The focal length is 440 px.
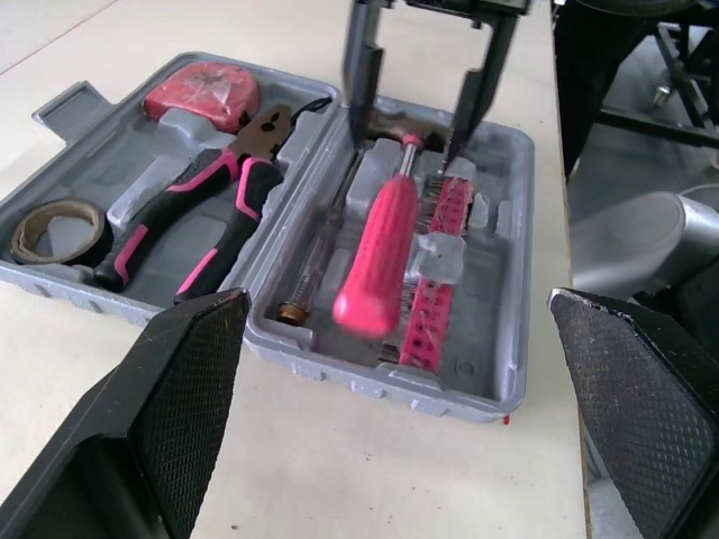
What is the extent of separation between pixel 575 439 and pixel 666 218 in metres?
0.266

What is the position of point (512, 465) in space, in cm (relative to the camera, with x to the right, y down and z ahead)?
(6.2, 8.0, 17.7)

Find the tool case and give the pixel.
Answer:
(336, 365)

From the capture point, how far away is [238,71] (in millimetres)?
293

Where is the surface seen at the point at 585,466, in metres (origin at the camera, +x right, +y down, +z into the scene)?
(0.093, 0.083, 0.181)

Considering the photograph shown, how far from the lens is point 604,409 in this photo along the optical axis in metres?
0.080

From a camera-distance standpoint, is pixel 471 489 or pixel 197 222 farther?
pixel 197 222

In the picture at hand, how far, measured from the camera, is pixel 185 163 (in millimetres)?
243

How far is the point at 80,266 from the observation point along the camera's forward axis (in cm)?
19.6

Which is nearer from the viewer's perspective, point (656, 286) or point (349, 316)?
point (349, 316)

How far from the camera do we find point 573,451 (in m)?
0.183

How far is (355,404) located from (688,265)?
30.8 centimetres

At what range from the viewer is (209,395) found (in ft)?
0.252

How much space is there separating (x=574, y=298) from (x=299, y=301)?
0.414 feet

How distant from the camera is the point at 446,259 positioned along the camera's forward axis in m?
0.217

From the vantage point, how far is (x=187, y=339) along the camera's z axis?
0.069 m

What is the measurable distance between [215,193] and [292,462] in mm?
144

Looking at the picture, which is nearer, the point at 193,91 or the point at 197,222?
the point at 197,222
